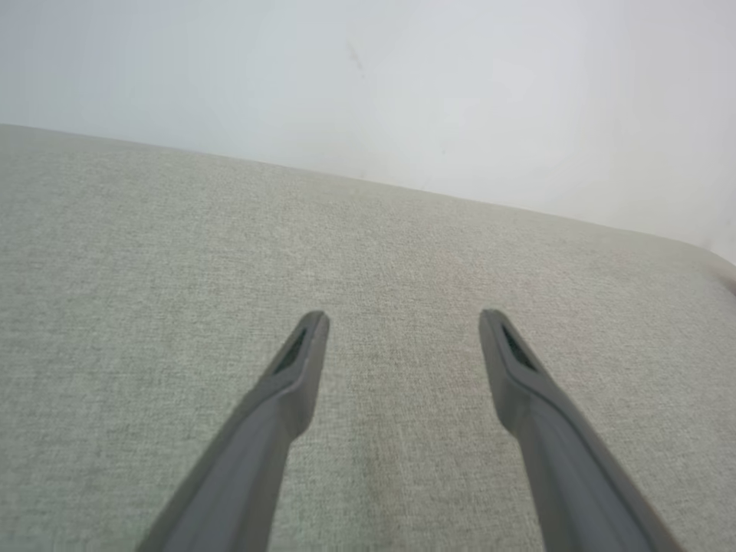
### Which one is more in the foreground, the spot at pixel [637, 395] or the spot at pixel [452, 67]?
spot at pixel [637, 395]

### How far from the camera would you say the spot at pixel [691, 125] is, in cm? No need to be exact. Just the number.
61

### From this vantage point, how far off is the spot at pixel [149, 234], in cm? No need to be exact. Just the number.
22

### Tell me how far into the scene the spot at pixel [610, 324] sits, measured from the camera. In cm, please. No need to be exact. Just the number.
25

